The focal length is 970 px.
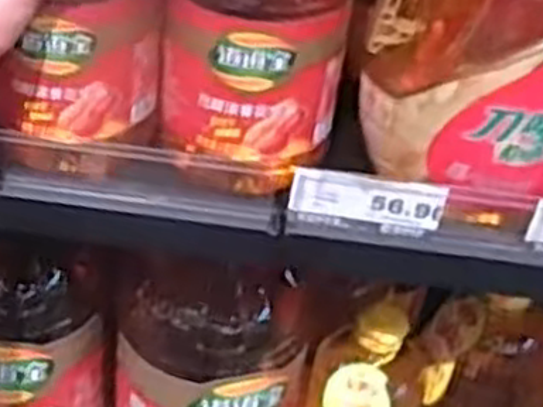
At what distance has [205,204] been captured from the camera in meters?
0.60

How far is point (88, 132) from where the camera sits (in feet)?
1.92

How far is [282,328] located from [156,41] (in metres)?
0.27

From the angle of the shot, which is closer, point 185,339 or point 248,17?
point 248,17

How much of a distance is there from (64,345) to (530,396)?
0.37 metres

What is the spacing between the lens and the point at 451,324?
0.78 m

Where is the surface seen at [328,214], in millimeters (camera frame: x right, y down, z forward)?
(34, 6, 597)

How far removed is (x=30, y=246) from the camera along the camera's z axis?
765 millimetres

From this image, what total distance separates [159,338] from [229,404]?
0.07 m

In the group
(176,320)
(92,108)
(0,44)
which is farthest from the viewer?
(176,320)

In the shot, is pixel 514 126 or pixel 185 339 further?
pixel 185 339

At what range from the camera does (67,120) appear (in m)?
0.58

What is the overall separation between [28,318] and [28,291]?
2.0 centimetres

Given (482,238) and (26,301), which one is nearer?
(482,238)

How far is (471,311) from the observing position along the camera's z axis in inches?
30.40

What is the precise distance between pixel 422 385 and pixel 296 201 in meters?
0.25

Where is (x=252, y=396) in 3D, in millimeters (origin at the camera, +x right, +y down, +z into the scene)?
(-15, 147, 738)

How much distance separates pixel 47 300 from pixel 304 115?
0.27 meters

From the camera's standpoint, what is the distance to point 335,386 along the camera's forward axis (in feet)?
2.42

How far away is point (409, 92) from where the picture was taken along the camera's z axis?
57.1cm

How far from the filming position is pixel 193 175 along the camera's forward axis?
617 mm

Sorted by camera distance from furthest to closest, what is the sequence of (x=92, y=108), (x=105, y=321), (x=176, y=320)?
1. (x=105, y=321)
2. (x=176, y=320)
3. (x=92, y=108)

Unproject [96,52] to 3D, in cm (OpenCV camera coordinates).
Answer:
(-10.1, -8.8, 55.4)
